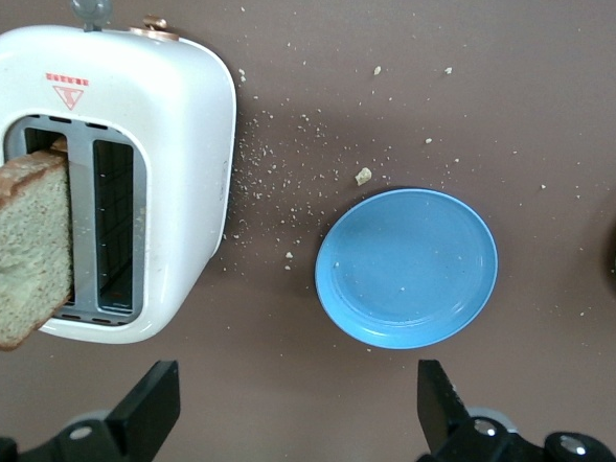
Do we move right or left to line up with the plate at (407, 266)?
right

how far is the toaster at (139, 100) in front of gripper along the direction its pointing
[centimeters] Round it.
9 centimeters

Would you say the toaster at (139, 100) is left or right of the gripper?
left

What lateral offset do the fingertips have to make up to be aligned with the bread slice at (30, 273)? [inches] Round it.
left by 7 inches

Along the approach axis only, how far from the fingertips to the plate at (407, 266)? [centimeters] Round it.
29 centimeters

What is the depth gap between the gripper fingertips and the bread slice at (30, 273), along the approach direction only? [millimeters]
84 millimeters

